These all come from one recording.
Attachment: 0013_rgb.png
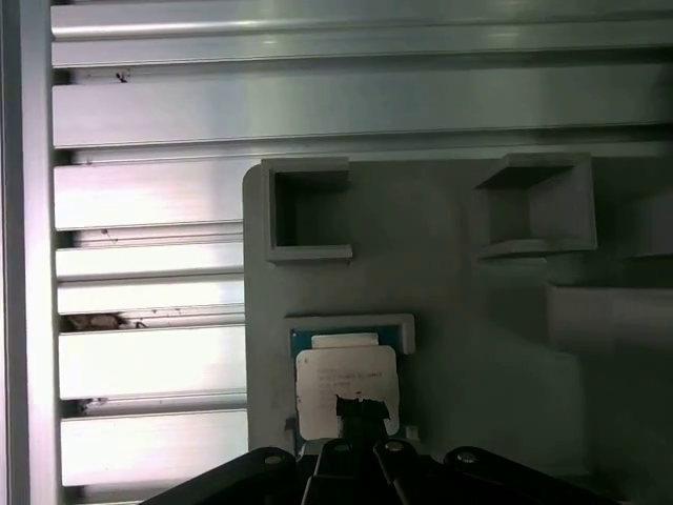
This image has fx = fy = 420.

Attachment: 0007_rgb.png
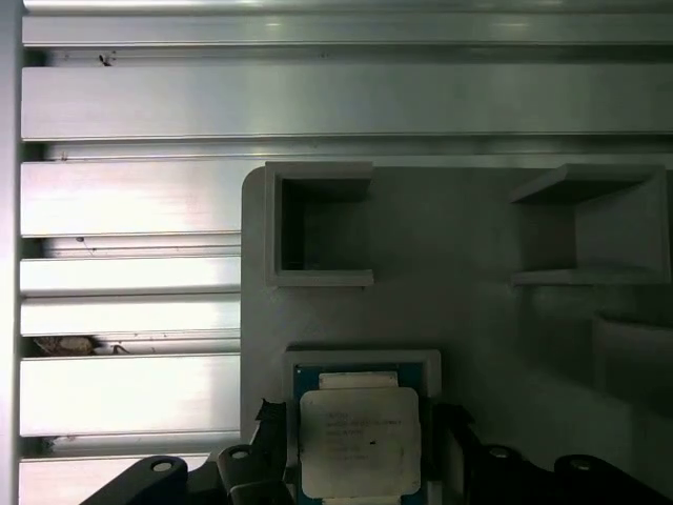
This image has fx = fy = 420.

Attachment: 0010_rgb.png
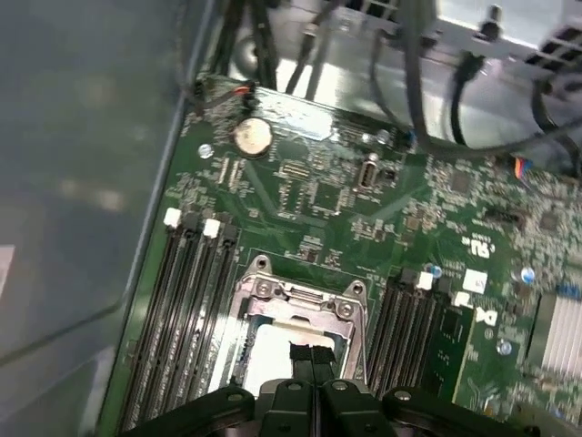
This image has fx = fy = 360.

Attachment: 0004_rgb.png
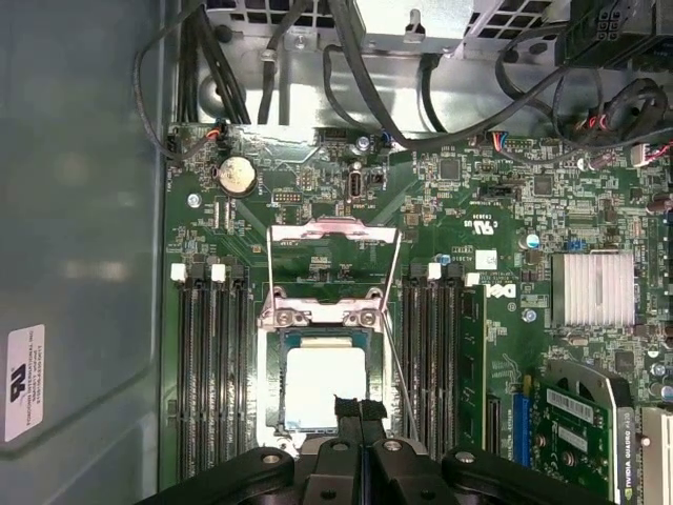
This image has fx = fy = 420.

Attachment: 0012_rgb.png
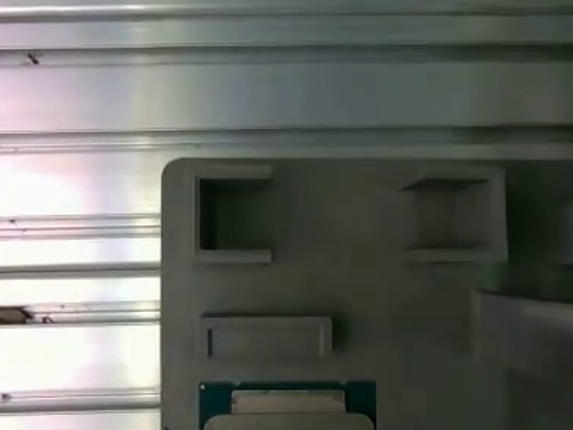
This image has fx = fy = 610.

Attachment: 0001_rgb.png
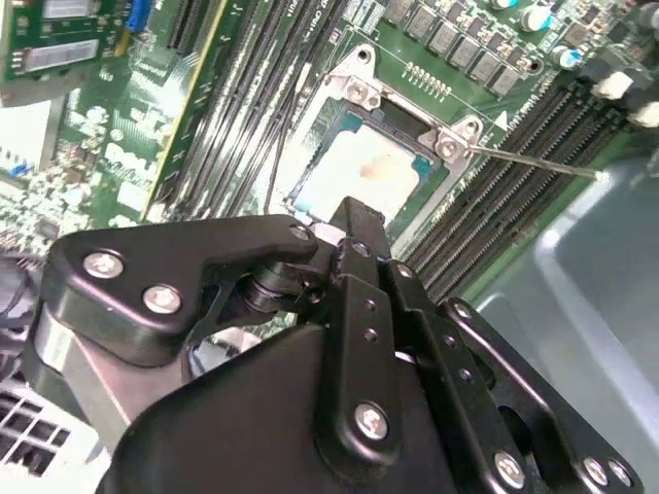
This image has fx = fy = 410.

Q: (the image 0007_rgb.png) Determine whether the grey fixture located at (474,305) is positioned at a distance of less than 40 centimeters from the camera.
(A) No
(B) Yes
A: B
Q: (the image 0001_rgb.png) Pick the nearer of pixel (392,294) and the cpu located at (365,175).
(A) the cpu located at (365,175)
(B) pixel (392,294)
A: B
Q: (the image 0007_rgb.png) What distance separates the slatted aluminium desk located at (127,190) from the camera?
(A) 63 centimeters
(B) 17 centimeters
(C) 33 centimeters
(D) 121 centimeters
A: B
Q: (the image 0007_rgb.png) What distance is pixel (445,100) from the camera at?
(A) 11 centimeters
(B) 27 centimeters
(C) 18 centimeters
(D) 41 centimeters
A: C
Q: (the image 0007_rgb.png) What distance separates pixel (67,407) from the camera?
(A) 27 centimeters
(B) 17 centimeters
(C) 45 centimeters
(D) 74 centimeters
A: B
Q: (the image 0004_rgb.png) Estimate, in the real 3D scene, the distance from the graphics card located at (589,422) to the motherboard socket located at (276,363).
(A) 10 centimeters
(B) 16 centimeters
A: B
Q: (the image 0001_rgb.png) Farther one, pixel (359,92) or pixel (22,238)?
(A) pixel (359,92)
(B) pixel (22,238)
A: B
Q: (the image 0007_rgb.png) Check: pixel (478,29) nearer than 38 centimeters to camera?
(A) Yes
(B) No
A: A
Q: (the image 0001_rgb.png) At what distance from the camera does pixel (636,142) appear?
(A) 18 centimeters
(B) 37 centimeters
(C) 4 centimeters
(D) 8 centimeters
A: A
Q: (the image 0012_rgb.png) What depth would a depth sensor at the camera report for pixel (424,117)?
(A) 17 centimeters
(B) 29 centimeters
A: B
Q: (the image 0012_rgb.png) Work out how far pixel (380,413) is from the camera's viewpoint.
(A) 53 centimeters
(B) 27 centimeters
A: B
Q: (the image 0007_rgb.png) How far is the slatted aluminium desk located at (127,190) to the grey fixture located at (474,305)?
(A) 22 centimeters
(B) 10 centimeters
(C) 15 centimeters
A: C
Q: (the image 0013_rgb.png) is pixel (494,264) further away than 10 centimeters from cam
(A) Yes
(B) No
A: A
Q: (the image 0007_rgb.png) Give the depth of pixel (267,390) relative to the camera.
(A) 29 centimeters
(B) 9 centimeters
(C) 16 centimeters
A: C
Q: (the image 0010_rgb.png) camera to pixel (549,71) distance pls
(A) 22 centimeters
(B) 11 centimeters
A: A
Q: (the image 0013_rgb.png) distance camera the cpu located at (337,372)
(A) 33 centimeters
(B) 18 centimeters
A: B
